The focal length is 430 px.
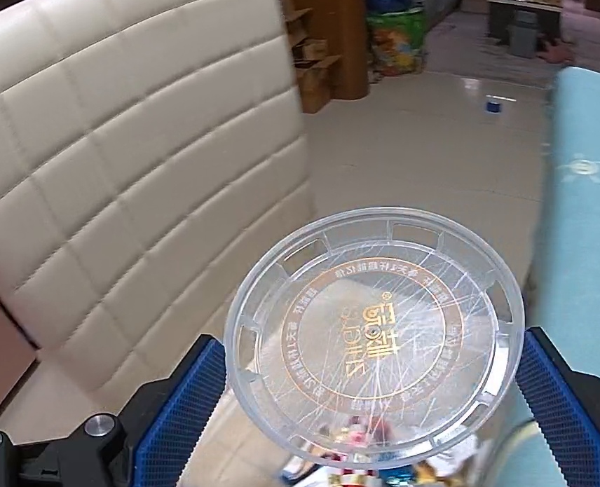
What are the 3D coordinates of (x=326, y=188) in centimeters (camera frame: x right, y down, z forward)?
(10.1, -21.4, 166.2)

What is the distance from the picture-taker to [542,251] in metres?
0.283

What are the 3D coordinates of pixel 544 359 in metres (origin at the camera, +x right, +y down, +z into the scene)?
(0.057, 0.029, 0.089)

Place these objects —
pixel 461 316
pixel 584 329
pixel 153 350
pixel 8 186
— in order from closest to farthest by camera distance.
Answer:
1. pixel 461 316
2. pixel 584 329
3. pixel 8 186
4. pixel 153 350

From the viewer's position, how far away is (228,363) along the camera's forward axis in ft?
0.423

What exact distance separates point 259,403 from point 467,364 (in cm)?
6.1

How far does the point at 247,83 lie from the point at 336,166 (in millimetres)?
1360

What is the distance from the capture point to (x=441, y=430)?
10.5 centimetres

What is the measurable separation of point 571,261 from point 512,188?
143.1 centimetres

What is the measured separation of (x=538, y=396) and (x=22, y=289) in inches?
12.97

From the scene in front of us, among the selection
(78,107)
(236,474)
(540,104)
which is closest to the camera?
(78,107)

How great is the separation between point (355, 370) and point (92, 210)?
0.286 metres

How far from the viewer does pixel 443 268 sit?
0.132 meters

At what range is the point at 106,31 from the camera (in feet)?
0.994

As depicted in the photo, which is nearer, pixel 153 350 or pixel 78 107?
pixel 78 107

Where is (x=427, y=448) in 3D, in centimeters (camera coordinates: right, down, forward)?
(3.2, 5.6, 10.3)

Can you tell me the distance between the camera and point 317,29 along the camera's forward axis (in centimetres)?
204.8

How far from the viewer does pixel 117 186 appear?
0.346 m

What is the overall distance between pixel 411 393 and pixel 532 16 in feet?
10.655

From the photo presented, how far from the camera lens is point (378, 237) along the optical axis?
0.482 ft

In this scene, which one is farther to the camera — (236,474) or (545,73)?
(545,73)

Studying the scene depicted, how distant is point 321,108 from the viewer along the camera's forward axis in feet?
7.226

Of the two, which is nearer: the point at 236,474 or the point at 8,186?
the point at 8,186
